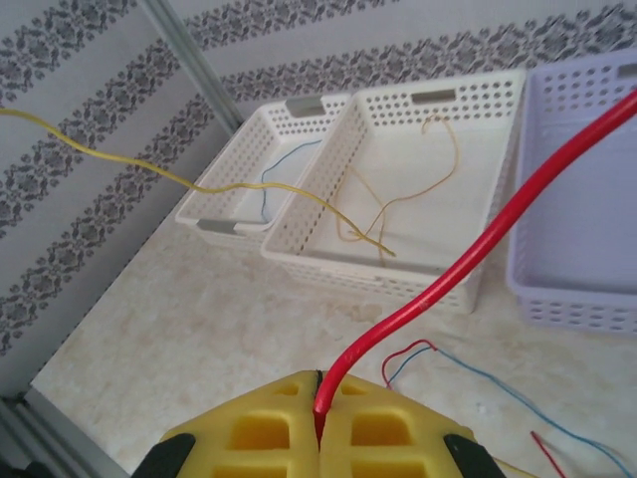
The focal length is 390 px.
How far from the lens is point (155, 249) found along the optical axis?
0.744 metres

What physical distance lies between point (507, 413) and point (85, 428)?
0.531 m

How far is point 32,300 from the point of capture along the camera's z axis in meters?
0.686

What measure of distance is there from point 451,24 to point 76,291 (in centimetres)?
80.0

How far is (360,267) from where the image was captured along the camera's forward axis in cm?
40.6

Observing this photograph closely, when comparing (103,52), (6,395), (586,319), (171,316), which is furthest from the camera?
(103,52)

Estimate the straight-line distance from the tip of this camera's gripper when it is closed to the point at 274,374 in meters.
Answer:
0.393

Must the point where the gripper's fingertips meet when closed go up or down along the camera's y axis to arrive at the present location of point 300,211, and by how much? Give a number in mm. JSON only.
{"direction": "up", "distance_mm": 79}

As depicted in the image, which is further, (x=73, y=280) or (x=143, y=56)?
(x=143, y=56)

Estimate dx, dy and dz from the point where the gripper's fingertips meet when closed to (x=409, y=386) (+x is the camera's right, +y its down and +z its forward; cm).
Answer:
(9.0, 10.8, 29.7)

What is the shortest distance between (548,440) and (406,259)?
0.235 m

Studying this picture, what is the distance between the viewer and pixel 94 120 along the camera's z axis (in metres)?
0.730

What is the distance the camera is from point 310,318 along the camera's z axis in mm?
494

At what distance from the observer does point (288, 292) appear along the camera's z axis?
537 mm

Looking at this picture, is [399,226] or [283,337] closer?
[283,337]

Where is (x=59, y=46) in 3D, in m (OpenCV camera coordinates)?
(-0.448, -0.340, 0.669)

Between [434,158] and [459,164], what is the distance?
0.042 m

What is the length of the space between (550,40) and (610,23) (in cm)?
6.5

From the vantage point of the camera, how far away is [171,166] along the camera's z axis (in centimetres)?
87.2

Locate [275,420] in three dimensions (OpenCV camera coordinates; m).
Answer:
(-0.008, 0.033, 0.072)

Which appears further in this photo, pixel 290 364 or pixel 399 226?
pixel 399 226

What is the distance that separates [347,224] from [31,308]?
0.583m

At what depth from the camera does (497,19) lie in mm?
541

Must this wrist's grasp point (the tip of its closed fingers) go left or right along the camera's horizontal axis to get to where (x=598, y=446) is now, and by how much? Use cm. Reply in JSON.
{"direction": "right", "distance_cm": 21.8}

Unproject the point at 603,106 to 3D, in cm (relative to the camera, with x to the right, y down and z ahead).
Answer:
(35.9, -17.3, 48.8)

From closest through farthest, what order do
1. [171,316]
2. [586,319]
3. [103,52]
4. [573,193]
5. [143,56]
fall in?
[586,319] < [573,193] < [171,316] < [103,52] < [143,56]

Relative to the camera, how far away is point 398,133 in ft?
2.134
